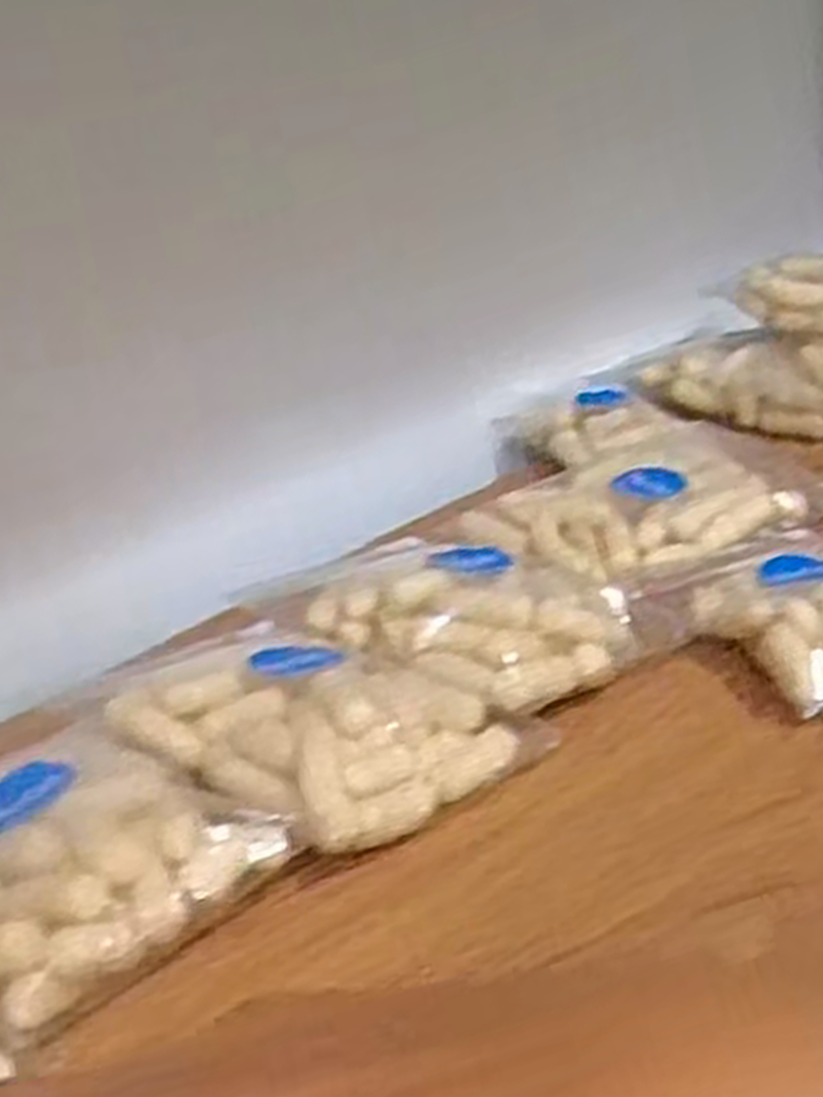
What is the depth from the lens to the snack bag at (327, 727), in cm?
41.1
